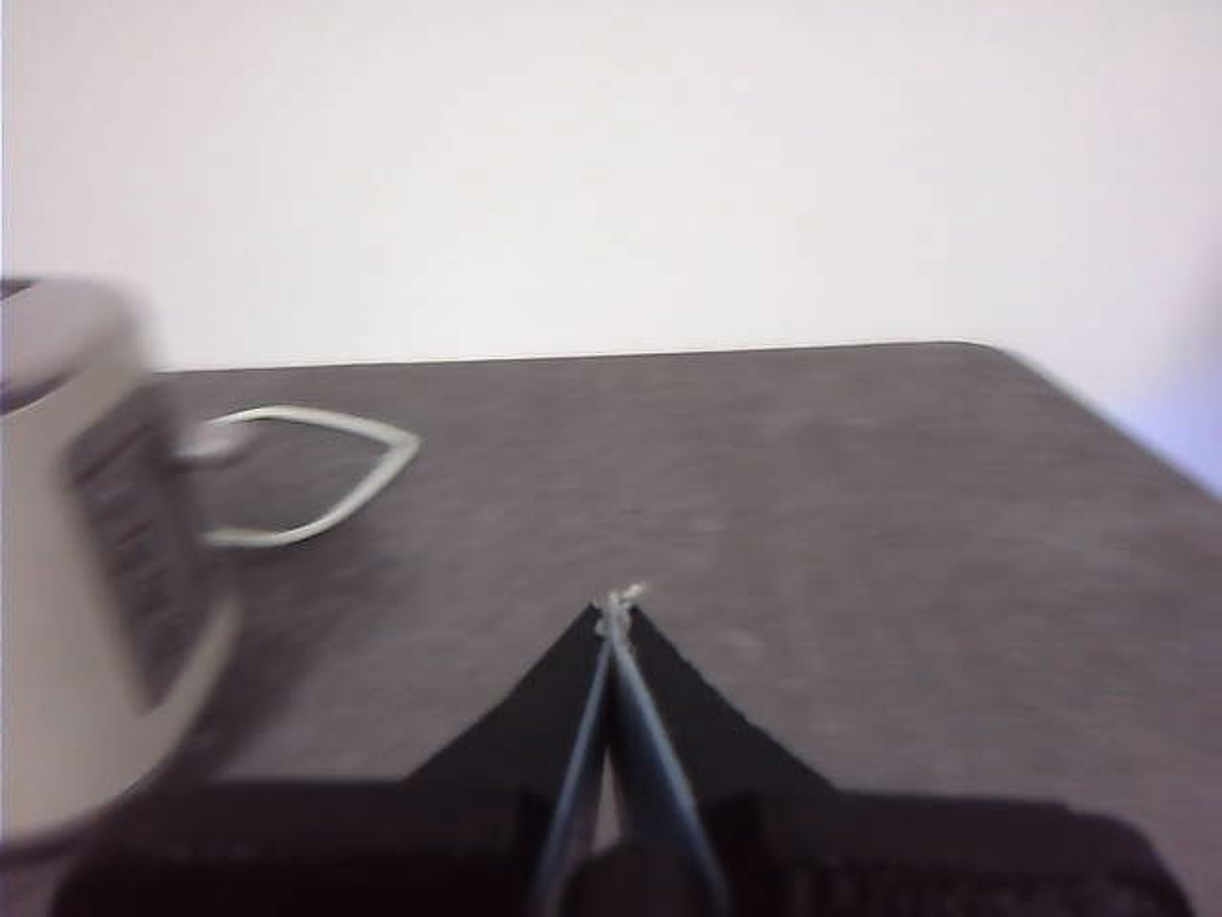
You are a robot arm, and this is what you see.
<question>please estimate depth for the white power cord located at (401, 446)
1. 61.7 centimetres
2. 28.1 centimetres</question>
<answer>1</answer>
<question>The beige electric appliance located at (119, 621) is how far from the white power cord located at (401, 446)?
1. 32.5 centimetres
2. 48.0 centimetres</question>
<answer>1</answer>
